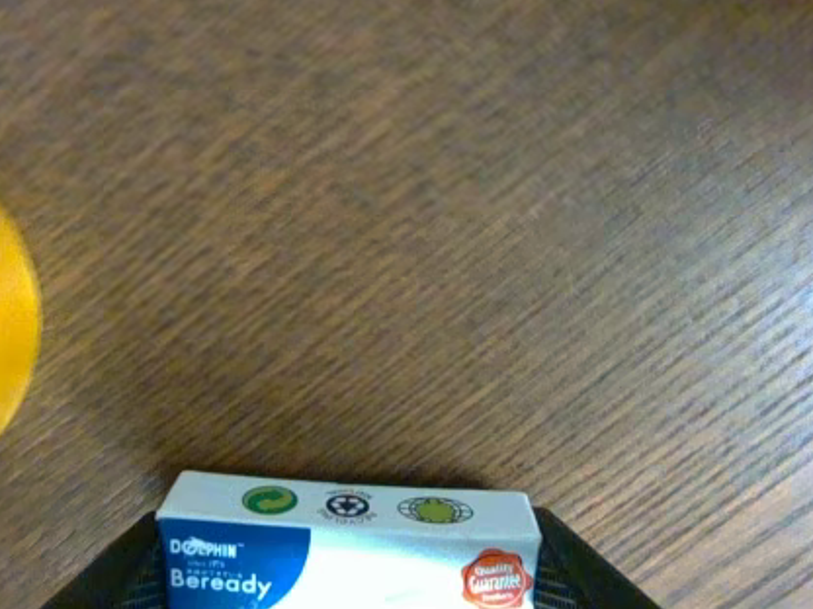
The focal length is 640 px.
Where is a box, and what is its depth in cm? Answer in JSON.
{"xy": [329, 572], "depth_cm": 8.1}
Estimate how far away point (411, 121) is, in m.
0.09
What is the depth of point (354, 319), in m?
0.09
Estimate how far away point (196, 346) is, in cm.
9.5
